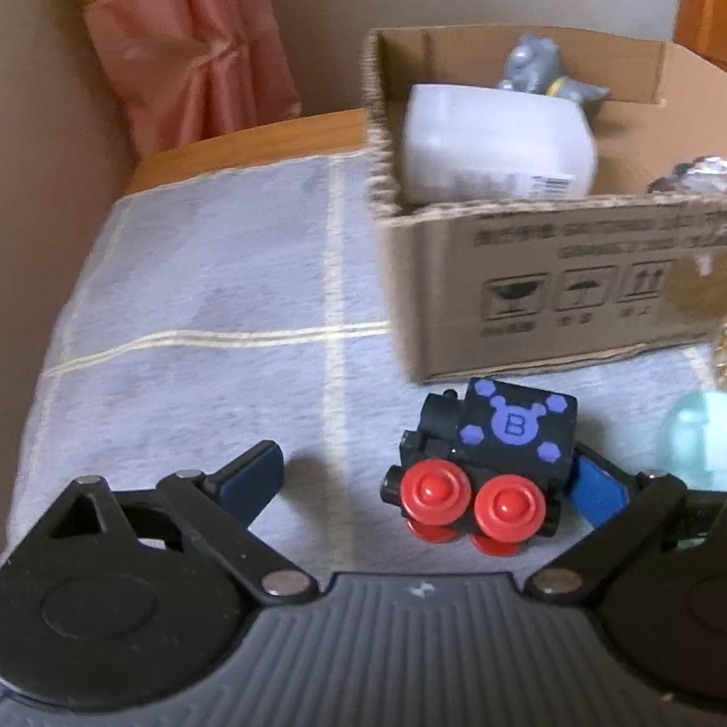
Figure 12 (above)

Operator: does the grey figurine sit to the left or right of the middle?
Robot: right
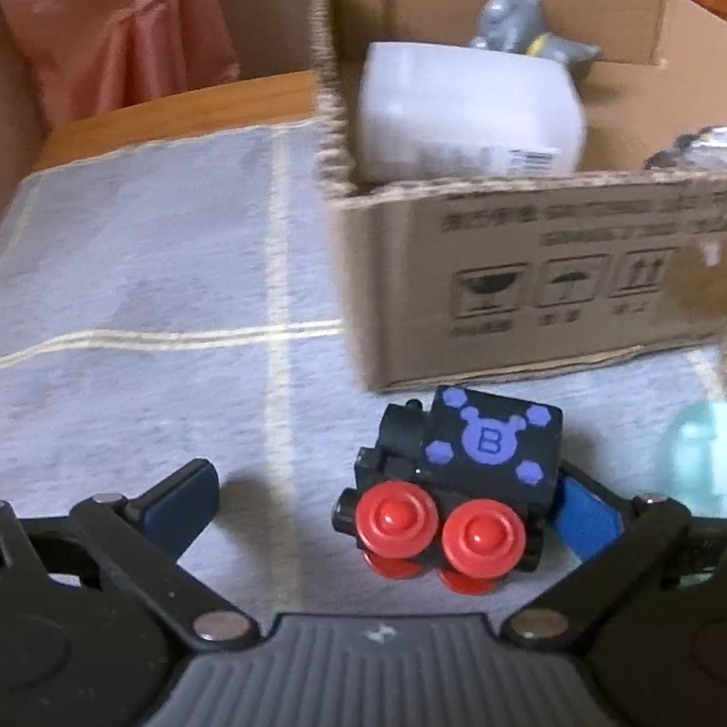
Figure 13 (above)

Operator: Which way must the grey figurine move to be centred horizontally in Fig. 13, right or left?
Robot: left
